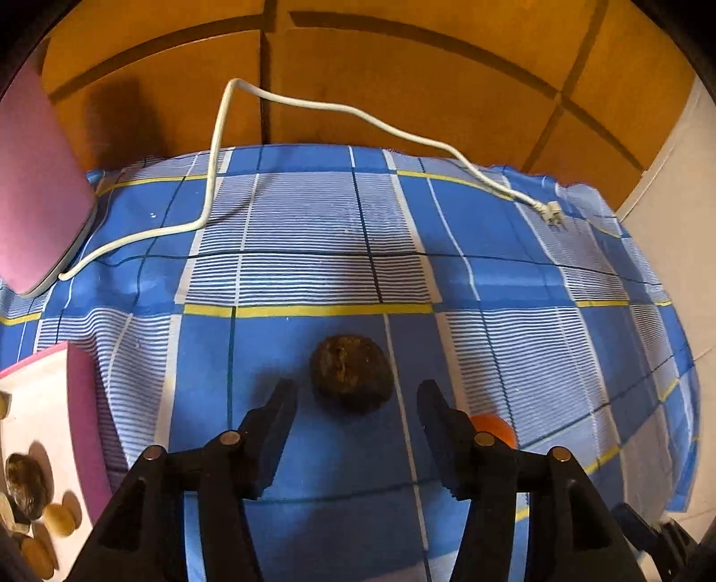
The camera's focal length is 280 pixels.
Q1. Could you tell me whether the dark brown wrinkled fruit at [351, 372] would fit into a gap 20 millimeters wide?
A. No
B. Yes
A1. A

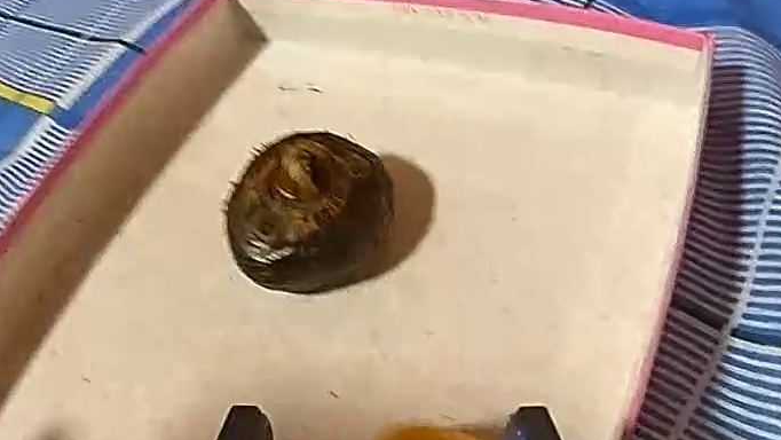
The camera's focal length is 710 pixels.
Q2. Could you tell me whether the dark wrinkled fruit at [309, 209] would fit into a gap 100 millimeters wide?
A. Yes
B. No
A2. A

